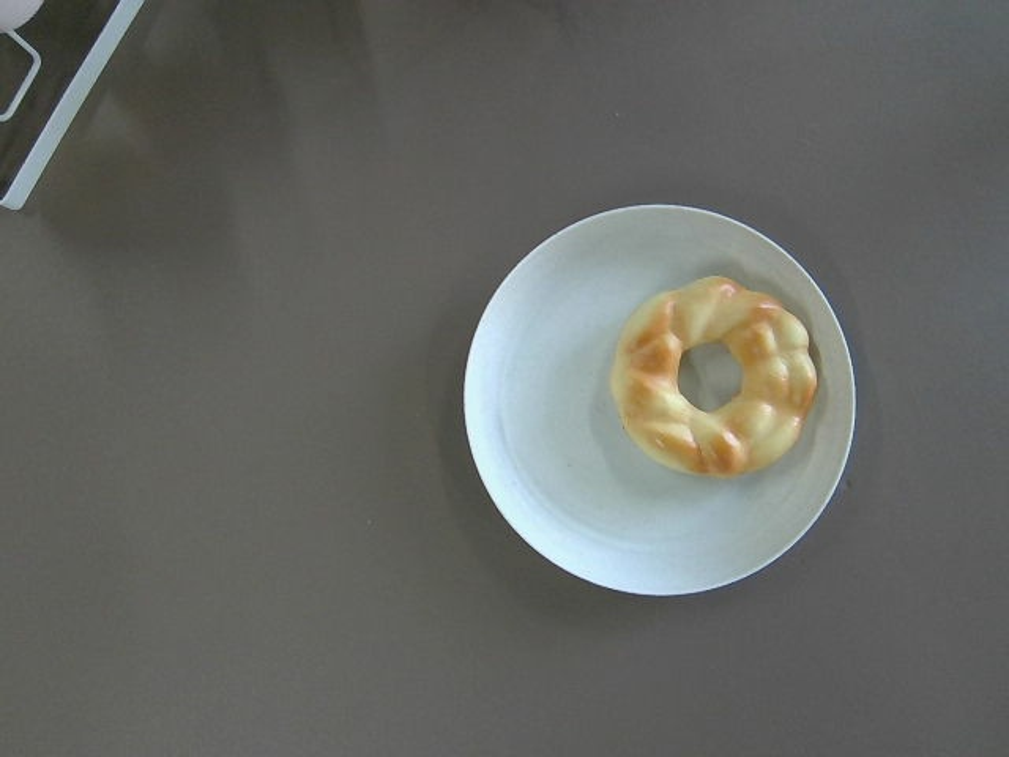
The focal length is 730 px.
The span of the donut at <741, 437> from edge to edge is 104 millimeters.
